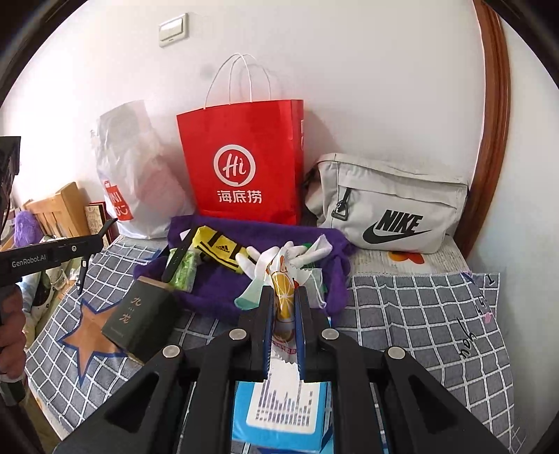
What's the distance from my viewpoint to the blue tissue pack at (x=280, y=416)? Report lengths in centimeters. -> 14.9 cm
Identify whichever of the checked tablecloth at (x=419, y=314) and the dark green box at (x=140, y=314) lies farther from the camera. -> the checked tablecloth
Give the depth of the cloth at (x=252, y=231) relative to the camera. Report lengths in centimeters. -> 43.8 cm
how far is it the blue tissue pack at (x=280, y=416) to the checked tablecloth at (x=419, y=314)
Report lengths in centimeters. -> 26.6 cm
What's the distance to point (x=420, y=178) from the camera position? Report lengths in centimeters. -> 33.4 cm
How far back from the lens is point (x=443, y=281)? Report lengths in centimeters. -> 32.8 cm
